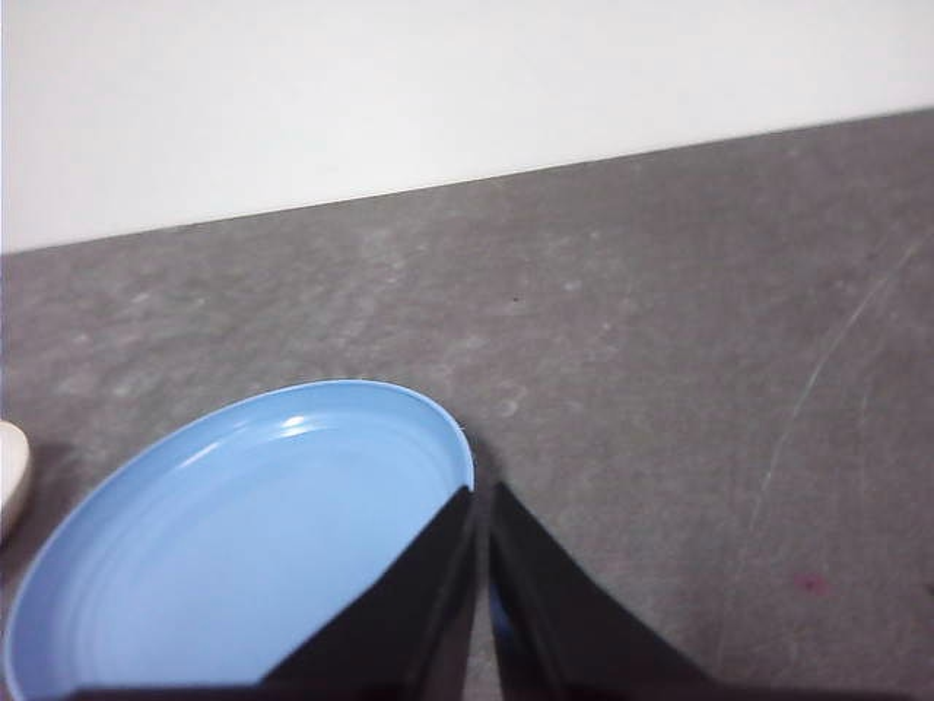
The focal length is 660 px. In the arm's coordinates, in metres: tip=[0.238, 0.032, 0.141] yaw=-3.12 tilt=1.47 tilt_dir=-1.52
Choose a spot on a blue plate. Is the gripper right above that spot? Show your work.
Blue plate: pixel (248, 548)
Spot straight below the gripper: below the picture
Offset right in the picture ≈ -0.138 m
Offset up in the picture ≈ 0.133 m
Picture right, in the arm's axes = (cos(yaw), sin(yaw)) = (cos(-3.12), sin(-3.12)) = (-1.000, -0.022)
Picture up, in the arm's axes = (-sin(yaw), cos(yaw)) = (0.022, -1.000)
Move = offset right * picture right + offset up * picture up = -0.138 * (-1.000, -0.022) + 0.133 * (0.022, -1.000) = (0.141, -0.130) m
New position = tip + move = (0.238, 0.032) + (0.141, -0.130) = (0.379, -0.098) m
Distance to move = sqrt(0.141^2 + (-0.130)^2) = 0.192 m
Lined up (within 0.02 m)? 0.192 >= 0.02, so no
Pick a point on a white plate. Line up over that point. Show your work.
White plate: pixel (12, 476)
Spot straight below the gripper: below the picture
Offset right in the picture ≈ -0.289 m
Offset up in the picture ≈ 0.197 m
Picture right, in the arm's axes = (cos(yaw), sin(yaw)) = (cos(-3.12), sin(-3.12)) = (-1.000, -0.022)
Picture up, in the arm's axes = (-sin(yaw), cos(yaw)) = (0.022, -1.000)
Move = offset right * picture right + offset up * picture up = -0.289 * (-1.000, -0.022) + 0.197 * (0.022, -1.000) = (0.293, -0.191) m
New position = tip + move = (0.238, 0.032) + (0.293, -0.191) = (0.531, -0.159) m
Distance to move = sqrt(0.293^2 + (-0.191)^2) = 0.350 m
Lined up before moving (within 0.02 m)? 0.350 >= 0.02, so no
